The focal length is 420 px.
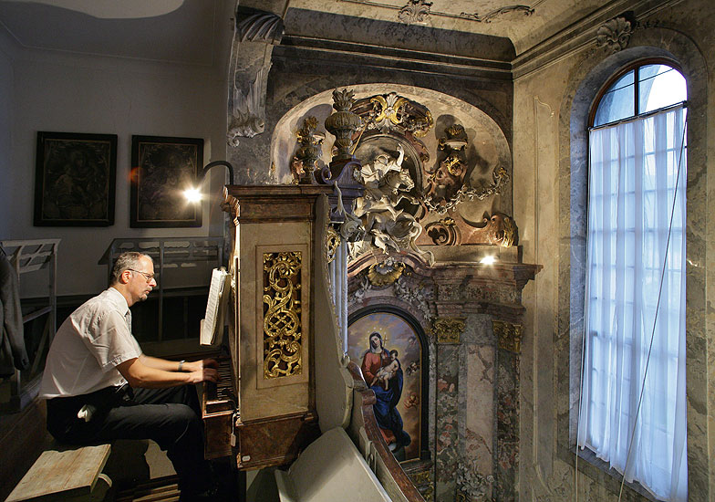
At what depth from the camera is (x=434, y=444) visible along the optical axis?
5.36m

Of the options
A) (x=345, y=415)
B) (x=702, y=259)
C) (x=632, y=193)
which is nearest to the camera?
(x=345, y=415)

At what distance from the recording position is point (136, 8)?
12.8 ft

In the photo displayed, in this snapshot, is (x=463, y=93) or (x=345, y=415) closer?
(x=345, y=415)

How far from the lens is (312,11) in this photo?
4281mm

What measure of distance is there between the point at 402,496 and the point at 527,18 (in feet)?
16.1

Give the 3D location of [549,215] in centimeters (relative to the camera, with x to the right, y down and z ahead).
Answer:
(209, -38, 455)

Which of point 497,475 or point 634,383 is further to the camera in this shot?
point 497,475

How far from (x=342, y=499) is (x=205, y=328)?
131cm

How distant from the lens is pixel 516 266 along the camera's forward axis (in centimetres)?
471

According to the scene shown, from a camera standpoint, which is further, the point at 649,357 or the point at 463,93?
the point at 463,93

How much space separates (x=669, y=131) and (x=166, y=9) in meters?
4.60

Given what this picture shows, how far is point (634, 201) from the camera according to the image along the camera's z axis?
379 cm

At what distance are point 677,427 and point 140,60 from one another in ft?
21.2

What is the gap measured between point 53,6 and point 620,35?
5139 mm

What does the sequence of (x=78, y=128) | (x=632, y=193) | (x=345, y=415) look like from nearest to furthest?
(x=345, y=415), (x=632, y=193), (x=78, y=128)

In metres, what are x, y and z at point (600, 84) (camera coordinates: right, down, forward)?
(2.43, -1.66, 4.18)

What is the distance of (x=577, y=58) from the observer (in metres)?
4.21

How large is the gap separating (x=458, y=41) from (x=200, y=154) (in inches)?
132

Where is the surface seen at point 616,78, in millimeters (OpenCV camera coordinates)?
(2518, -1668, 4051)

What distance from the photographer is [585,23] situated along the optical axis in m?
4.05

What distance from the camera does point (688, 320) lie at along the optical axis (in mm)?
3256

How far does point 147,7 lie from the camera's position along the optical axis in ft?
12.7
